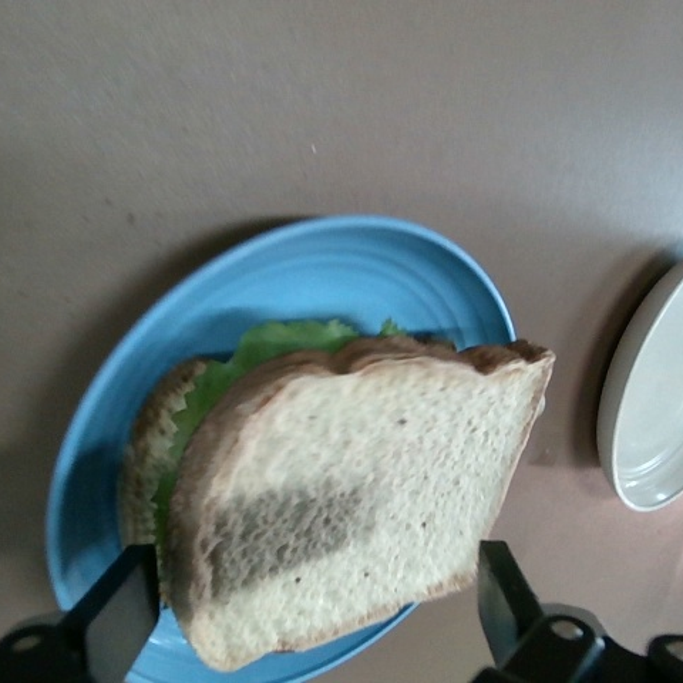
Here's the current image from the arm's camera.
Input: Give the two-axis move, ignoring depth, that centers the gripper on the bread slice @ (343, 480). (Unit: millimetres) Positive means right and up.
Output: [+6, +21]
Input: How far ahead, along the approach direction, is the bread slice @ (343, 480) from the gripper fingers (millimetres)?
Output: 8
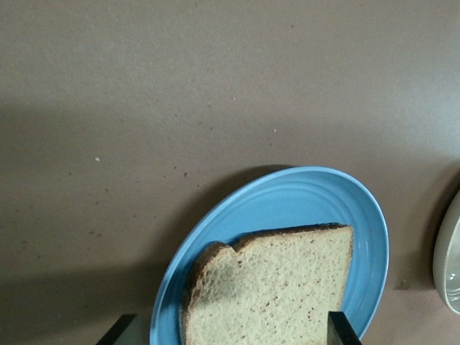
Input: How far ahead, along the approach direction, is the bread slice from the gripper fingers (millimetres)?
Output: 63
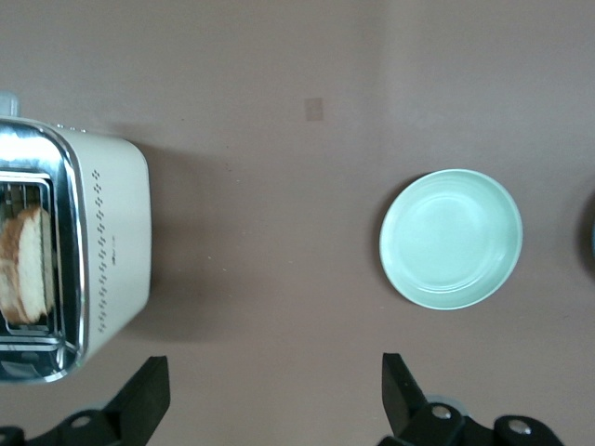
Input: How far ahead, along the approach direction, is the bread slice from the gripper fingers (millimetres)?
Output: 133
